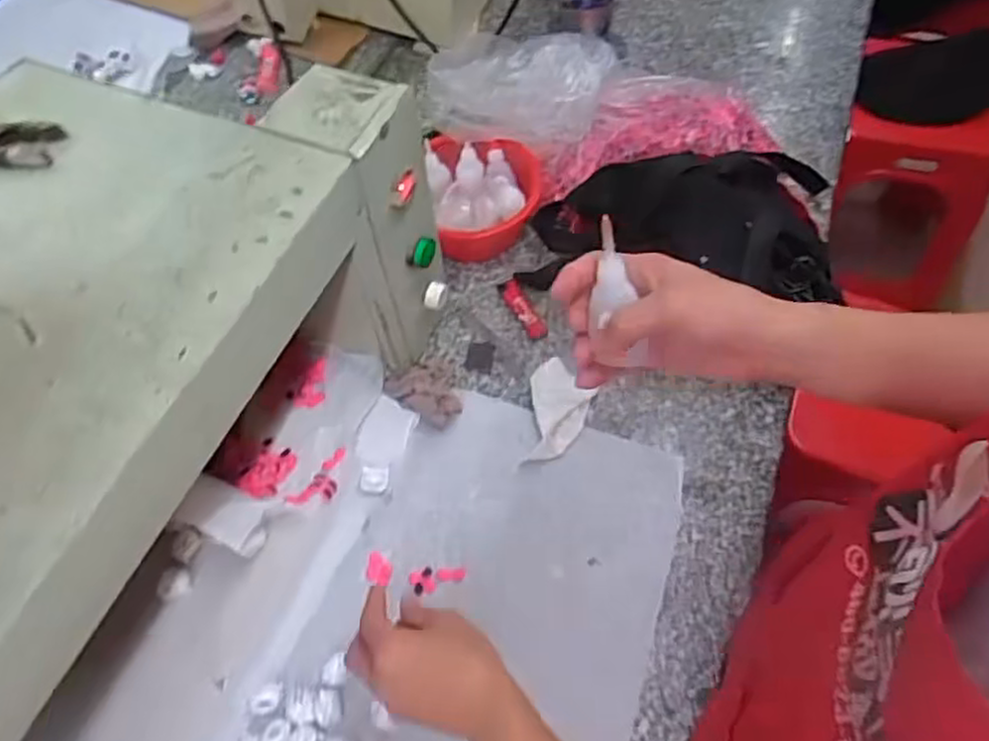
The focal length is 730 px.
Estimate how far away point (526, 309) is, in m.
0.76
